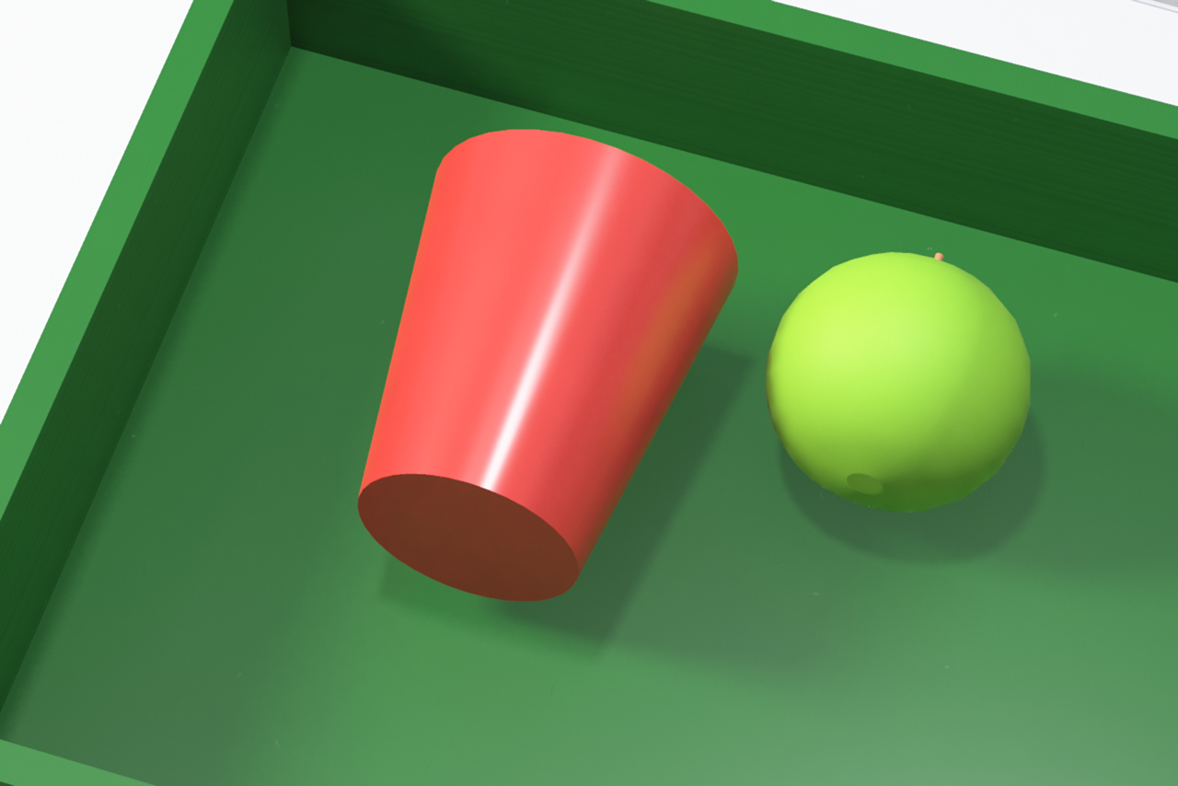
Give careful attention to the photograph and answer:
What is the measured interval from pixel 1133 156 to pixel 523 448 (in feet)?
0.676

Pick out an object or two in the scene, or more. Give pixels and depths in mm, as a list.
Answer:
- cup (537, 357): 1117 mm

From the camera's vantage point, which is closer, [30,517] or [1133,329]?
[30,517]

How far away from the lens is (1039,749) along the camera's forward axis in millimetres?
1149

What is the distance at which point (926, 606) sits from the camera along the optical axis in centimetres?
117.2

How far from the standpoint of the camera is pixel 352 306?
1.222m

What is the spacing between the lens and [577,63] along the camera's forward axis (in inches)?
48.40

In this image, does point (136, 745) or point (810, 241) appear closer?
point (136, 745)

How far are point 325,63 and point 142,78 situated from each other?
5.7 centimetres

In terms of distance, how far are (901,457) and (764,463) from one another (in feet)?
0.226

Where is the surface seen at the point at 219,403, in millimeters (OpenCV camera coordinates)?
(-108, 3, 1205)

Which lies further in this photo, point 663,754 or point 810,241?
point 810,241

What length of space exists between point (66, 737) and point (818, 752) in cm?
21.0

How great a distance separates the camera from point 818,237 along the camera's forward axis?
123.5 cm

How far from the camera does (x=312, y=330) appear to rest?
3.995ft

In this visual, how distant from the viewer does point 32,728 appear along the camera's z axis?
1.151 metres

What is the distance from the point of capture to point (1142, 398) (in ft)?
3.960

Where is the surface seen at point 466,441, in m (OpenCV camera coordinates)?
(-0.033, 0.013, 1.107)
